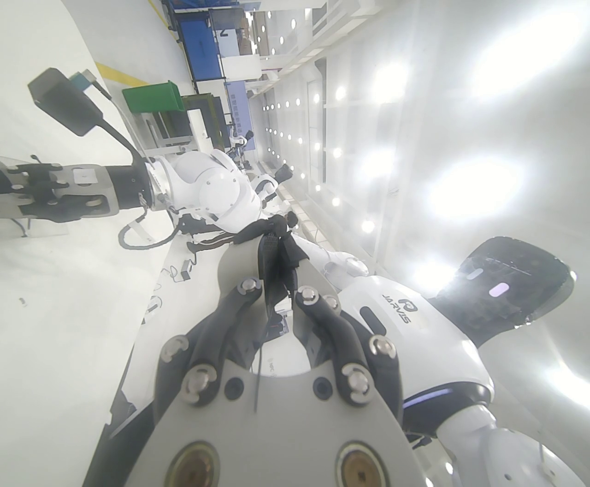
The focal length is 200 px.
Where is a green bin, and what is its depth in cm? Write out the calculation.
Location: (162, 97)
Edges: (127, 104), (179, 94)
Size in pixels = sqrt((179 - 127)**2 + (104 - 94)**2) = 53 px
True size ~ 52.9 cm
Distance from the camera = focal length * true size / size in pixels = 200 * 52.9 / 53 = 199.6 cm
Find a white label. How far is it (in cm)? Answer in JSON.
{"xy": [83, 176], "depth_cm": 23.3}
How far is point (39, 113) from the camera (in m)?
0.326
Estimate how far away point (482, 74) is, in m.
3.457
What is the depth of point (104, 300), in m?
0.368
